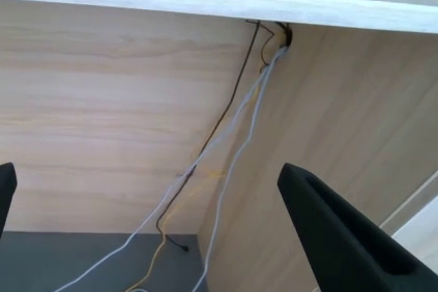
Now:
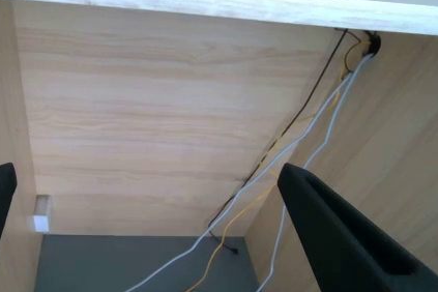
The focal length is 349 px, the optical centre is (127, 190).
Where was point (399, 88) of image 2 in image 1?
[304, 80]
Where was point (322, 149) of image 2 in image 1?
[250, 144]
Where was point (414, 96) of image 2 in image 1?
[314, 88]
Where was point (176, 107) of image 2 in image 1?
[102, 101]
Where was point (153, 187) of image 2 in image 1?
[95, 183]
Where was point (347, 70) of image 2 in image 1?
[264, 64]
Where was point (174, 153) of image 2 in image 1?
[109, 149]
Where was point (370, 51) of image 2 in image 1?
[285, 44]
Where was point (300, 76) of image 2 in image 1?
[223, 70]
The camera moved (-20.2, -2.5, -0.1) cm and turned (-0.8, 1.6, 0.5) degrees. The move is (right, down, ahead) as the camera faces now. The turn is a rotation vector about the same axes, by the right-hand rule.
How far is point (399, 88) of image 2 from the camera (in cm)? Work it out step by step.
In image 1: (304, 80)
Lens distortion: small
Without the rotation = (304, 80) rotated by (0.8, -1.6, -0.5) degrees = (292, 75)
Shift in x = 292 - 399 = -107 px
Pixels from centre = 292 - 127 = 165 px
Depth = (focal length * move right - pixels from centre * move ahead) / shift = (349 * (-20.2) - 165 * (-0.1)) / (-107) = (-7049.8 - (-16.5)) / (-107) = -7033.3 / (-107) = 65.7 cm
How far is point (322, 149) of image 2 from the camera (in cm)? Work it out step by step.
In image 1: (250, 144)
Lens distortion: small
Without the rotation = (250, 144) rotated by (0.8, -1.6, -0.5) degrees = (239, 138)
Shift in x = 239 - 322 = -83 px
Pixels from centre = 239 - 127 = 112 px
Depth = (focal length * move right - pixels from centre * move ahead) / shift = (349 * (-20.2) - 112 * (-0.1)) / (-83) = (-7049.8 - (-11.2)) / (-83) = -7038.6 / (-83) = 84.8 cm
